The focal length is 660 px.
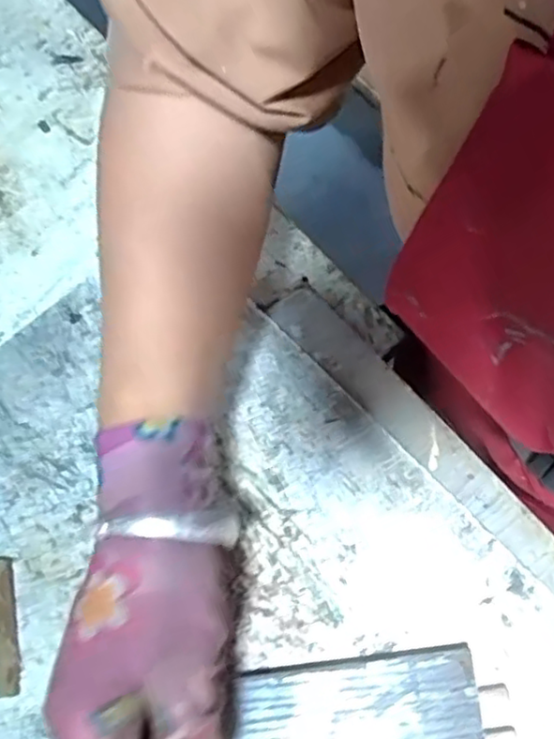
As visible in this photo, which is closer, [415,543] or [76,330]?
[415,543]

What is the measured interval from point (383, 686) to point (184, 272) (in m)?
0.225

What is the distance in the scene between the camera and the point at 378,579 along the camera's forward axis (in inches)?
14.09

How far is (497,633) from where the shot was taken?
1.107 ft

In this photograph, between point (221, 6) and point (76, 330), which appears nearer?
point (221, 6)

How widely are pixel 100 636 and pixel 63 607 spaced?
134 mm

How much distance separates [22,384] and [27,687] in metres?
0.170

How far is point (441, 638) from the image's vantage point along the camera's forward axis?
341mm

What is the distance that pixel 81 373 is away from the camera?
42.6 centimetres

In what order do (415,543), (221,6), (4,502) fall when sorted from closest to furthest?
(221,6) → (415,543) → (4,502)

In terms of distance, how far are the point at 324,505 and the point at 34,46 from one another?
0.413m

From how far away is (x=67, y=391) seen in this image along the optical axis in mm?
422

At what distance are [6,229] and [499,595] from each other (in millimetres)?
399

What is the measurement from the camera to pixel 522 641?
33.4 centimetres

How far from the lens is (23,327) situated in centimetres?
44.3

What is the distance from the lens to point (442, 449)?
38.1cm

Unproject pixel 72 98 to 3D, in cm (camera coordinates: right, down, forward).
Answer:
(-14.2, -19.5, 52.9)

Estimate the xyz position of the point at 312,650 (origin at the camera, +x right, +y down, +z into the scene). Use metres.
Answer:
(0.022, 0.153, 0.350)

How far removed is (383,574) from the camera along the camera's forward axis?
14.11 inches

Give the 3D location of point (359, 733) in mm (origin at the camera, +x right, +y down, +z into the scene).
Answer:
(44, 185, 321)

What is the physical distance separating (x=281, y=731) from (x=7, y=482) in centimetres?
20.9

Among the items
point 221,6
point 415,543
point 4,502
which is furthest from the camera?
point 4,502
